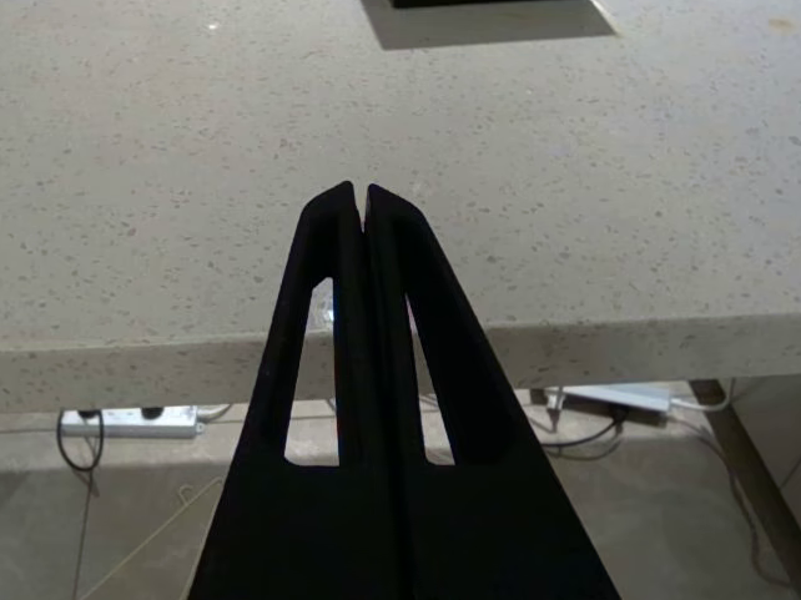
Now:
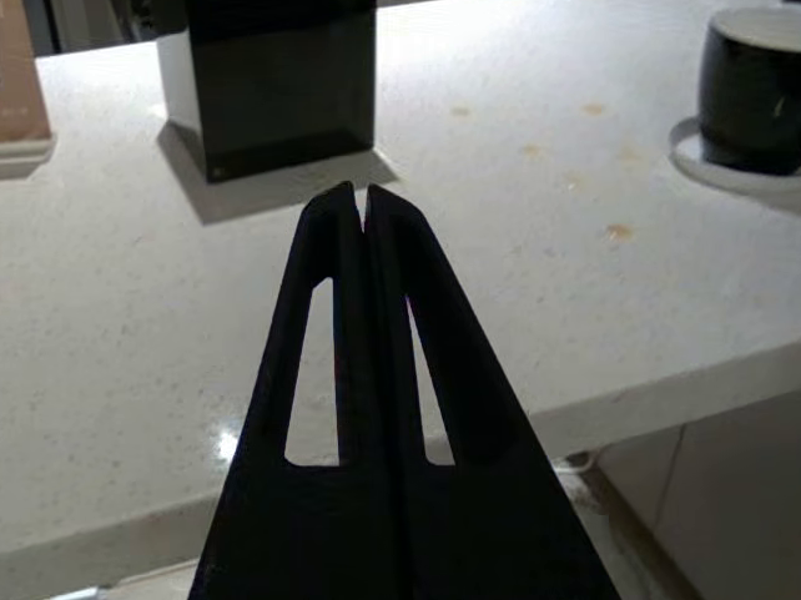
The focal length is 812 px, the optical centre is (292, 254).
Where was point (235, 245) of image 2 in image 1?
[415, 74]
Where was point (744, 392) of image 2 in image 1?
out of view
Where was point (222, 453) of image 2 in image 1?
hidden
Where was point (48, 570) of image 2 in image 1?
[171, 375]
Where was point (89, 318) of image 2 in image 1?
[247, 125]
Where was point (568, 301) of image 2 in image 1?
out of view
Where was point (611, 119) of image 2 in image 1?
out of view
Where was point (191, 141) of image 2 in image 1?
out of view
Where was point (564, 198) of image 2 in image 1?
out of view
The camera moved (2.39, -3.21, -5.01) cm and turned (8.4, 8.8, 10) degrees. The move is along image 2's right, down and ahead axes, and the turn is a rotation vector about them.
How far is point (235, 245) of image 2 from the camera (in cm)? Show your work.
In image 1: (415, 74)
Lens distortion: small
Corrected for the turn = (415, 74) rotated by (-8.4, -8.8, -10) degrees = (267, 189)
Shift in y = 189 - 245 = -56 px
Pixels from centre = 189 - 254 = -65 px
Depth = (focal length · move down - pixels from centre · move ahead) / shift = (812 · (-3.21) - (-65) · (-5.01)) / (-56) = (-2606.52 - 325.65) / (-56) = -2932.17 / (-56) = 52.4 cm
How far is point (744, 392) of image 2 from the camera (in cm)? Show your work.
In image 1: out of view, so can't triangulate
Depth ≈ 43.8 cm
